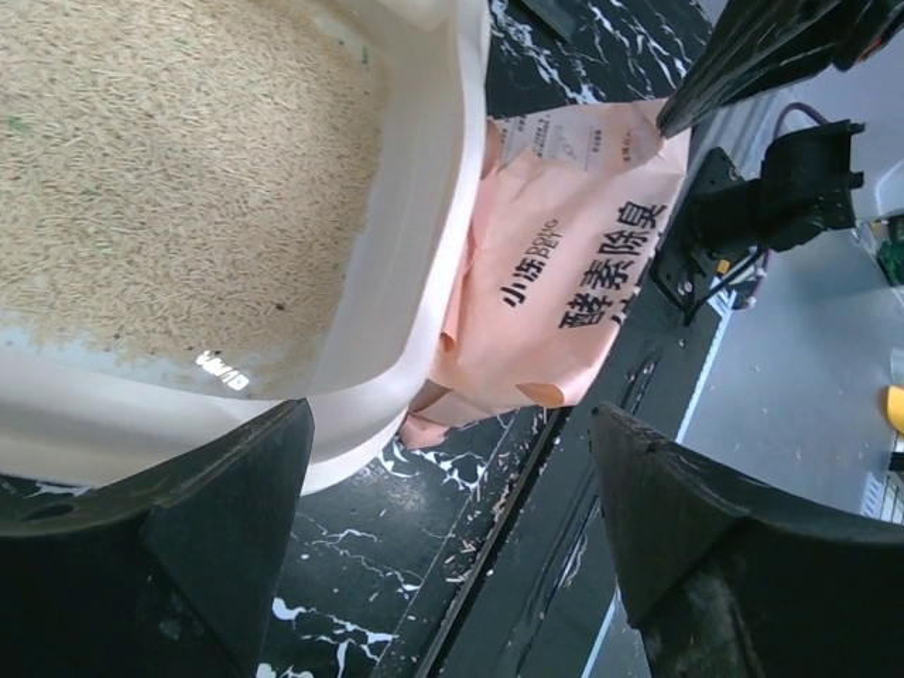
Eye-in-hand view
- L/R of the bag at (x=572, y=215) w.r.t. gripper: Right
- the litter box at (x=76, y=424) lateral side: Left
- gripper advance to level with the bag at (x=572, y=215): 0.17 m
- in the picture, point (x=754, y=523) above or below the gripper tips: Below
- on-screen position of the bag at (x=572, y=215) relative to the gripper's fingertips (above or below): Above
